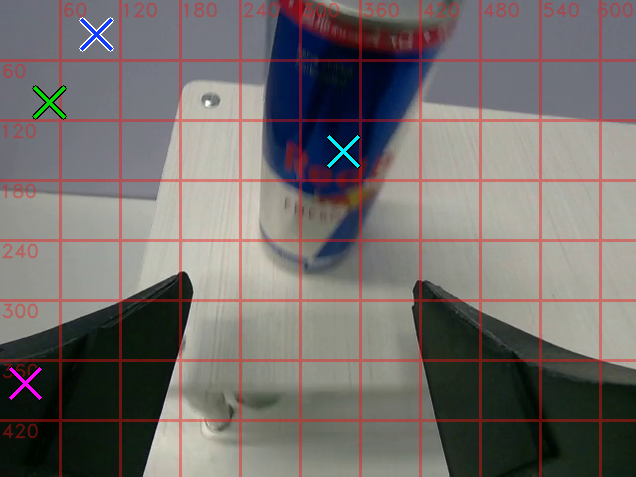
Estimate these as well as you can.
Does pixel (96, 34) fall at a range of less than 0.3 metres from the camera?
no

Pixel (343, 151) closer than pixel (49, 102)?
yes

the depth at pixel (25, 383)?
0.066 metres

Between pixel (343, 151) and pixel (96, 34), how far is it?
0.391 metres

